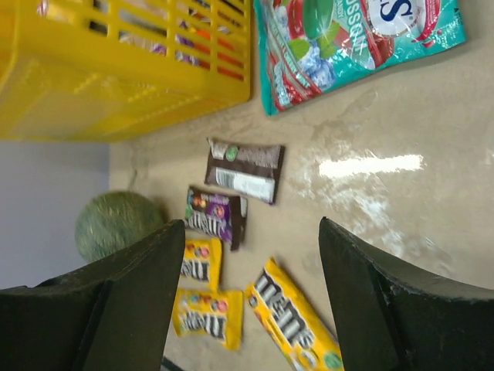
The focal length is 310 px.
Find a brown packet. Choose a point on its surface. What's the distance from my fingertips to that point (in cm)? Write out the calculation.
Where the fingertips would meet: pixel (250, 226), depth ≈ 14.9 cm
Brown packet: pixel (248, 169), depth ≈ 32.3 cm
Ahead = object depth - fingertip depth = 32.3 - 14.9 = 17.4 cm
Right of the fingertips ≈ -0.4 cm
Down from the fingertips ≈ -4.0 cm
Straight-line distance = √(ahead² + right² + down²) = √(17.4² + (-0.4)² + (-4.0)²) = 17.9 cm
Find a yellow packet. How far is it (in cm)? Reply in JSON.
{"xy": [289, 318], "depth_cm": 27.7}
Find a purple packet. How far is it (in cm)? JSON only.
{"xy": [214, 214], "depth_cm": 35.8}
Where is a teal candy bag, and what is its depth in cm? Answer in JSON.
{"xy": [319, 45], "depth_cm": 25.0}
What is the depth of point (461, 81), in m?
0.204
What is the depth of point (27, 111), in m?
0.313
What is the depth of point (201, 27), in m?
0.277
